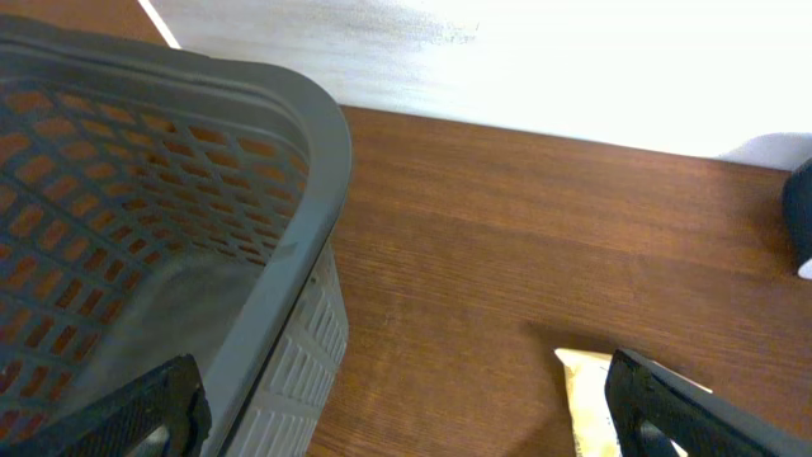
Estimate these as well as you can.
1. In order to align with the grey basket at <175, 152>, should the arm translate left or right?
Left.
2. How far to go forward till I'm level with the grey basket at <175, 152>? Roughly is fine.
8 inches.
